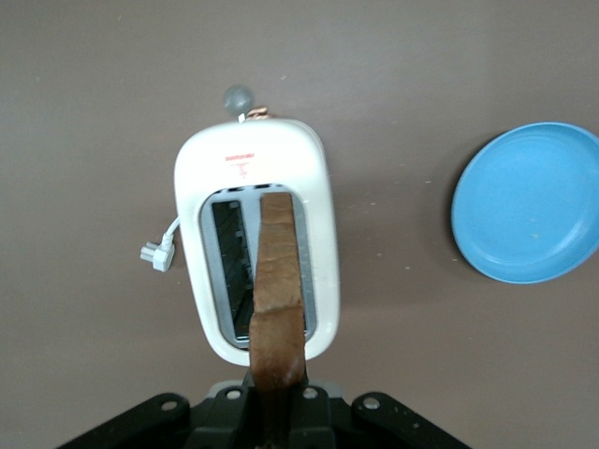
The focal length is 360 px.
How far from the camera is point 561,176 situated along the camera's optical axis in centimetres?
43.6

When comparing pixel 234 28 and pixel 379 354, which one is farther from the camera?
pixel 379 354

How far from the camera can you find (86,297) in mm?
489

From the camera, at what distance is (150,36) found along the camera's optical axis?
0.407 metres

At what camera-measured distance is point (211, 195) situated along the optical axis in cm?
29.1

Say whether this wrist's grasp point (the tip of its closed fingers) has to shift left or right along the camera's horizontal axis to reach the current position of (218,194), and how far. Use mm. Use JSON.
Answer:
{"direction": "left", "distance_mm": 57}

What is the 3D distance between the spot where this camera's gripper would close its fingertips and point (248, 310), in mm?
181

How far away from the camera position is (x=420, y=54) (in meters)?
0.410

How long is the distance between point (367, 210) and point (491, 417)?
1.214 ft

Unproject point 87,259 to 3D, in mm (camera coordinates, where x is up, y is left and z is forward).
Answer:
(-41, 284, 475)

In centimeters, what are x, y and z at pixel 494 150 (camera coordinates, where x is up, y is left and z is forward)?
(9.2, -22.5, 42.3)

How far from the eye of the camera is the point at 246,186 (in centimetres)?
29.0

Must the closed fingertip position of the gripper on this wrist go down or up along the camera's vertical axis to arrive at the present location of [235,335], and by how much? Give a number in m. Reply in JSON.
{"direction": "down", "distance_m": 0.034}

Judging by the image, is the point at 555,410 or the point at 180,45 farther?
the point at 555,410

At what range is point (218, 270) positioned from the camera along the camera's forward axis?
0.309 meters

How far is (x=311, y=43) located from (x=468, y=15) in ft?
0.581

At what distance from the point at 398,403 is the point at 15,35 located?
0.535 m

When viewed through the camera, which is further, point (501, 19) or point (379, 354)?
point (379, 354)

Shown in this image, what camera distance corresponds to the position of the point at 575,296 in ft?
1.585

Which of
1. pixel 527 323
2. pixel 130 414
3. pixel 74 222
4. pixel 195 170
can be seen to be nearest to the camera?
pixel 130 414

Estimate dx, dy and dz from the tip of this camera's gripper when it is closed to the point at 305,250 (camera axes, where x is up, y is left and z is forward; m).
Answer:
(0.044, -0.013, 0.139)

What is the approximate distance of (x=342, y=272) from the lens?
478 mm

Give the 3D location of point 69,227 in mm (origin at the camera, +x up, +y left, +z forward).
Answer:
(1, 300, 464)

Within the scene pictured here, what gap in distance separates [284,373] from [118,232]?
1.367 ft

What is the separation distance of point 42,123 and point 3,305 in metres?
0.260

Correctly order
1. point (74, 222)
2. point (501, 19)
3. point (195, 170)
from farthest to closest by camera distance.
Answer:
point (74, 222) > point (501, 19) > point (195, 170)

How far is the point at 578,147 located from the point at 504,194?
9.5 centimetres
